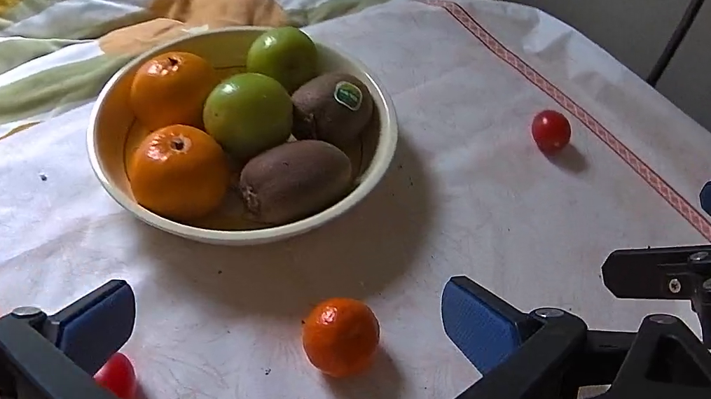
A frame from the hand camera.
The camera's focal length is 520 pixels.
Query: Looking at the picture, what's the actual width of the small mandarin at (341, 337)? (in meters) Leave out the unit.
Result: 0.039
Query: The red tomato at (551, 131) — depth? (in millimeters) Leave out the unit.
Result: 354
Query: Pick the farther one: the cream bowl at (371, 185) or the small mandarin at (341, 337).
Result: cream bowl
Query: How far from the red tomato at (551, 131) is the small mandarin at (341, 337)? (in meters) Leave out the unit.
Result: 0.234
